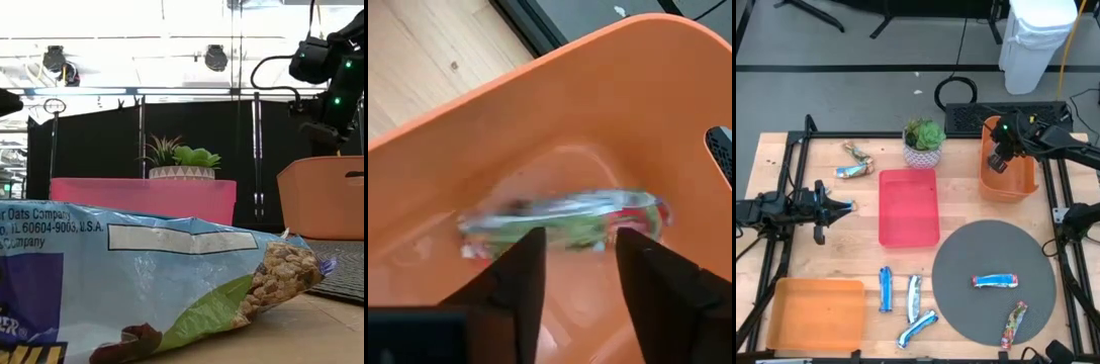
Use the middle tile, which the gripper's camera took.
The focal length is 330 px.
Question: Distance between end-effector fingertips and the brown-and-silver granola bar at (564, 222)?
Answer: 10.1 cm

